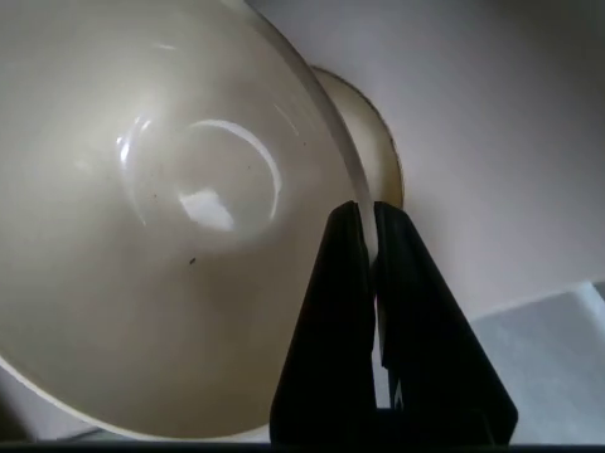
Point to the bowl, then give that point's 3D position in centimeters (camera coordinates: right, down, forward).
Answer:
(150, 201), at (-6.6, -1.1, 18.7)

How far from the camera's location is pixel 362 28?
210mm

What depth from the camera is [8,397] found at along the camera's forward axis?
0.902 ft

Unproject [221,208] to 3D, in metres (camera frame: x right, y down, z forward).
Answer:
(-0.034, -0.008, 0.181)

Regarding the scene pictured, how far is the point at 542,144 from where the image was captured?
0.171 meters

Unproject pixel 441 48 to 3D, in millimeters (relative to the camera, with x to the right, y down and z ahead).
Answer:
(68, -87, 196)

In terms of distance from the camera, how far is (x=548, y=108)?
0.563 ft

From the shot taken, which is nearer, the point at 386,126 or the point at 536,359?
the point at 386,126

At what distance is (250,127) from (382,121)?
0.238ft

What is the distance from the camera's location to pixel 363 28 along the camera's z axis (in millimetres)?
210

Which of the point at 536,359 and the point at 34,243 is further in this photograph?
the point at 536,359

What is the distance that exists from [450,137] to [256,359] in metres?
0.130

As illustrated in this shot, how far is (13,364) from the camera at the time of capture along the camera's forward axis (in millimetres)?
156

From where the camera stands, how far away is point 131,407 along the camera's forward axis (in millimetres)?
158

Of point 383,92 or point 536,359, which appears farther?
point 536,359

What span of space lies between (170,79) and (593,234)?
0.586 ft

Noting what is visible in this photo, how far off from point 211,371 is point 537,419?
0.502 meters

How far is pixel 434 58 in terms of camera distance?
197 mm
